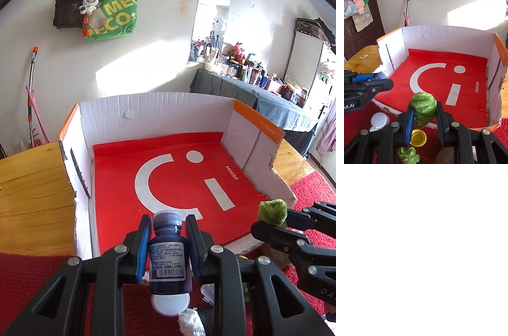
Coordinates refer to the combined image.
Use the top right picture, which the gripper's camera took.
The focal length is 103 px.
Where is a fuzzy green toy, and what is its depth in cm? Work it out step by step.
Location: (423, 105)
Edge pixels: (413, 111), (436, 107)
Size in the image = sqrt((436 - 413)**2 + (111 - 107)**2) = 23 px
Physical size ~ 2.3 cm
Distance from the camera = focal length * physical size / size in the image = 103 * 2.3 / 23 = 10.3 cm
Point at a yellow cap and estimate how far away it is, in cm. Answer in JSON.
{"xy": [418, 138], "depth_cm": 15.6}
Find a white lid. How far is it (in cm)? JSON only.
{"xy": [380, 119], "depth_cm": 18.0}
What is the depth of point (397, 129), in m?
0.071
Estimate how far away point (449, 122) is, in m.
0.079
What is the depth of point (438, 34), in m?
0.276
